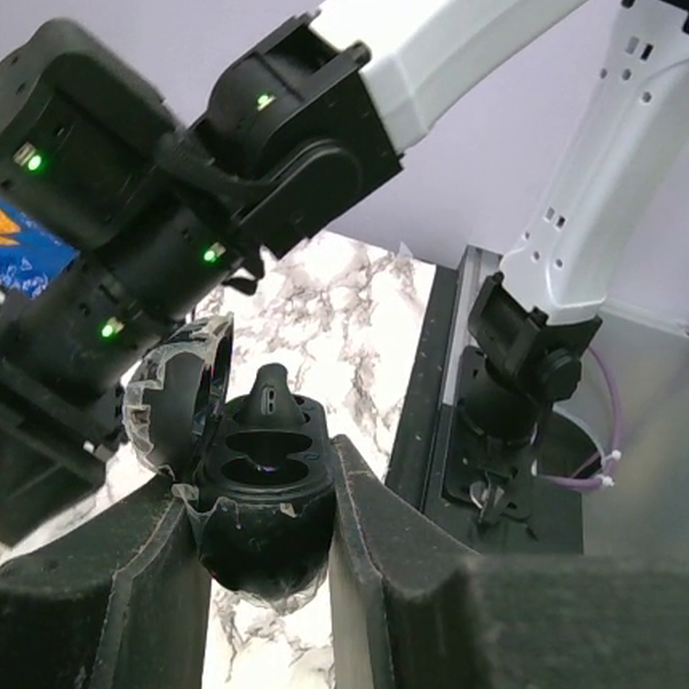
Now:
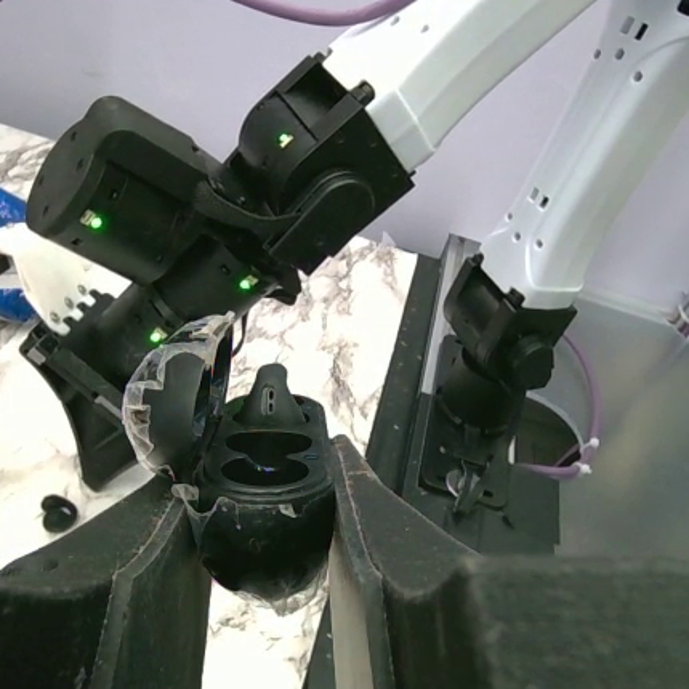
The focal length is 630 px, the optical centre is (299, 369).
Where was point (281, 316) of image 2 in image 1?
[302, 326]
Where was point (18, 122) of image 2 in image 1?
hidden
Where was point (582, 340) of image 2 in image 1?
[604, 352]
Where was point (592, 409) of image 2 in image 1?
[613, 421]
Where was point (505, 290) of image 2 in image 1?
[528, 310]
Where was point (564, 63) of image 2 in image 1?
[585, 77]
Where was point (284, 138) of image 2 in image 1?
moved
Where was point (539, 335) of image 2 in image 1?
[566, 349]
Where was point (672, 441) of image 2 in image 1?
out of view
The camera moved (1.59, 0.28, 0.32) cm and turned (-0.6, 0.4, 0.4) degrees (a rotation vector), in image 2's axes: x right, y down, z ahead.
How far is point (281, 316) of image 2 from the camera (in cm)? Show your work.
Same point in image 1: (302, 326)
Lens distortion: small
With the camera's turn undone = (302, 326) rotated by (0.6, -0.4, -0.4) degrees = (297, 319)
Disparity in x = 297 - 281 = 16 px
Pixels from centre = 297 - 299 = -2 px
Depth = (focal length * move right - pixels from centre * move ahead) / disparity = (630 * 1.59 - (-2) * 0.32) / 16 = (1001.7 - (-0.64)) / 16 = 1002.34 / 16 = 62.6 cm
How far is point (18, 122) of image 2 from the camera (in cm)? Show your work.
Same point in image 1: hidden, so can't triangulate
Depth by eye ~ 84.0 cm
